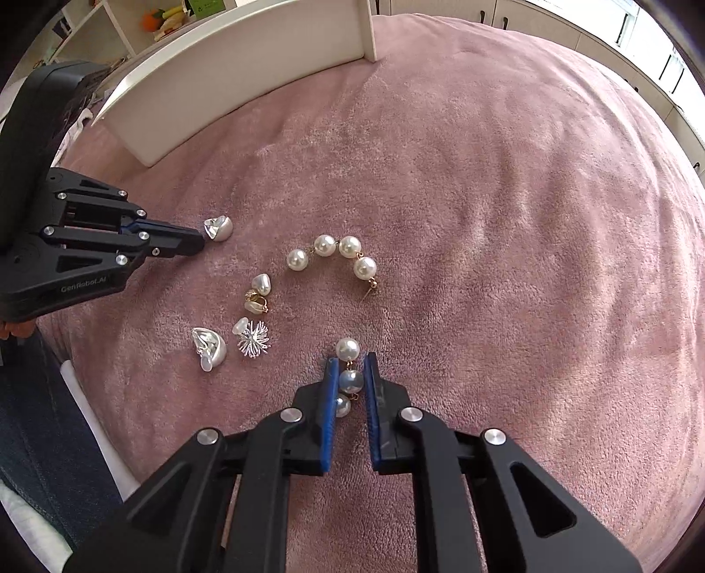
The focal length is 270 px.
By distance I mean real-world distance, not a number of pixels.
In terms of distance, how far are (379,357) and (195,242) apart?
0.135m

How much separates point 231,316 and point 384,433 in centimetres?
11.1

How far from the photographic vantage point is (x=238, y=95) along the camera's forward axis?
0.672 ft

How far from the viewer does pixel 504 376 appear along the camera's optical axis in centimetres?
10.8

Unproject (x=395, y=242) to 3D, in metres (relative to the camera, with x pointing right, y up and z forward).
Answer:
(0.023, 0.027, 0.144)

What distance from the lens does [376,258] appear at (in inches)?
5.61

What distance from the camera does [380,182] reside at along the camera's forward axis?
15.7cm

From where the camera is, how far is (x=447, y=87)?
18.4 centimetres

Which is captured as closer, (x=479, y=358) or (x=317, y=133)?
(x=479, y=358)

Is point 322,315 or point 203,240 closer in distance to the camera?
point 322,315

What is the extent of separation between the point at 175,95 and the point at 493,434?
1.057 ft

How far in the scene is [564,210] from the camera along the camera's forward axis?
133 mm

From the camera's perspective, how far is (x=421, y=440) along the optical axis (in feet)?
0.207

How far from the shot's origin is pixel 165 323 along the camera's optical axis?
0.147 m

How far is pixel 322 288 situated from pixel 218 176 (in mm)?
135

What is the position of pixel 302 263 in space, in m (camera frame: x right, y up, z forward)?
(-0.027, 0.016, 0.143)

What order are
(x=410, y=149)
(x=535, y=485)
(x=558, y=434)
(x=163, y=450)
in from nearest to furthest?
(x=535, y=485), (x=558, y=434), (x=163, y=450), (x=410, y=149)
